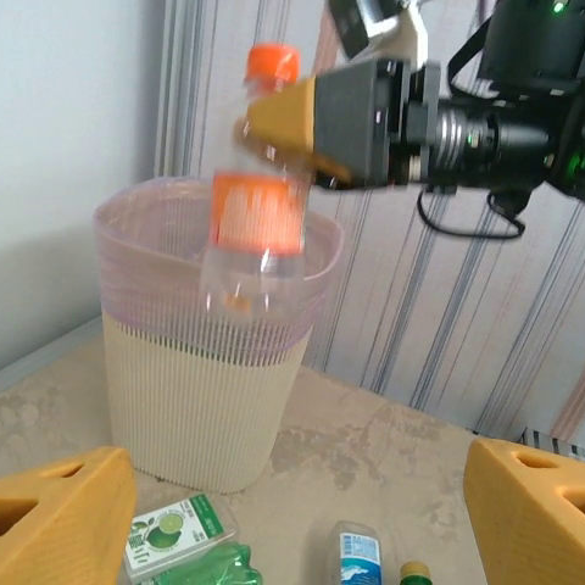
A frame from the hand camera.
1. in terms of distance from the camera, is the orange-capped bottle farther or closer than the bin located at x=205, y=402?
closer
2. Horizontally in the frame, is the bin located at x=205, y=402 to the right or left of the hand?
left
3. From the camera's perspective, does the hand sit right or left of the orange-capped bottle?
right
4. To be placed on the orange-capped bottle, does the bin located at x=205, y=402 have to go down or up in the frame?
up
